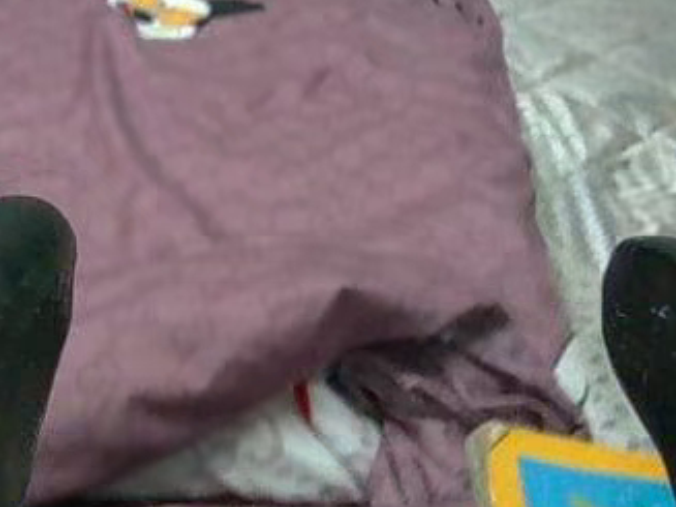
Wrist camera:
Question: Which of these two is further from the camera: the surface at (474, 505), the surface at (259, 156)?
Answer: The surface at (259, 156).

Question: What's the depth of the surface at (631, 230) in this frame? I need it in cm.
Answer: 57.8 centimeters.

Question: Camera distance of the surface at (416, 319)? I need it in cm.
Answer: 34.6 centimeters.

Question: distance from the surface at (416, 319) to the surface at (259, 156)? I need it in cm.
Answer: 21.4 centimeters.

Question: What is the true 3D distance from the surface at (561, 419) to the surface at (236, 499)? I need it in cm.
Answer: 15.0 centimeters.

